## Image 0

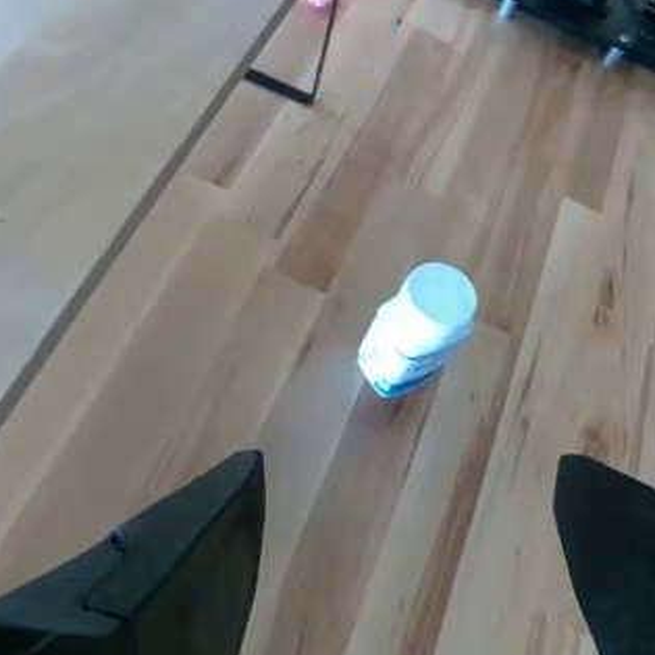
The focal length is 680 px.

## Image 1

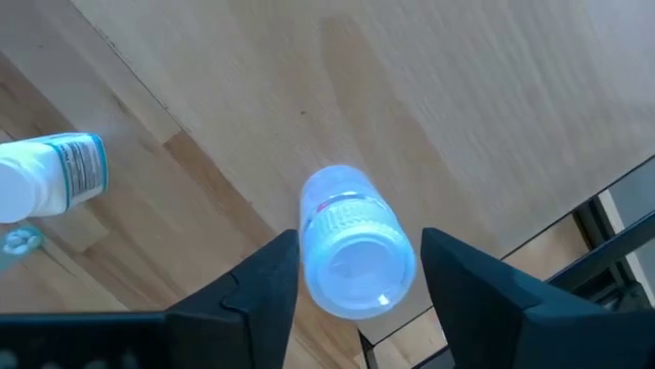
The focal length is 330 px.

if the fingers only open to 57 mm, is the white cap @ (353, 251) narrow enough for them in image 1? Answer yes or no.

yes

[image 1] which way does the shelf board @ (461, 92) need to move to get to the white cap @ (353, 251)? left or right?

left

